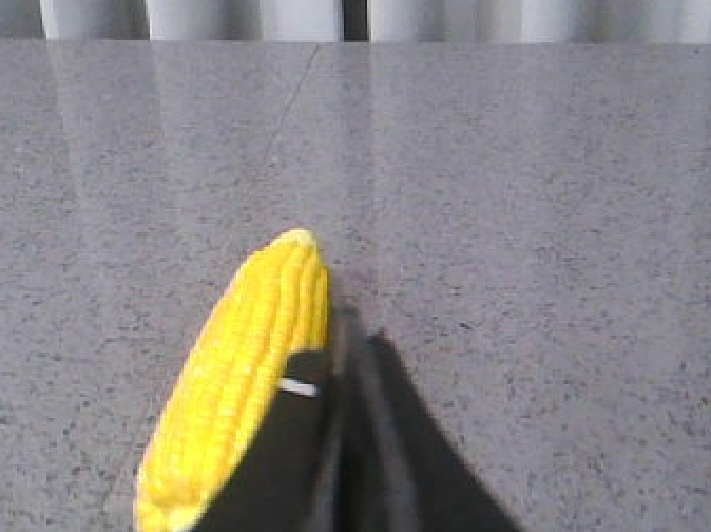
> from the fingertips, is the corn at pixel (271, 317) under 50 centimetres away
yes
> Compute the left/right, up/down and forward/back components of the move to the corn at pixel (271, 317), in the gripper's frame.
left: 2.6 centimetres, down: 12.6 centimetres and forward: 24.1 centimetres
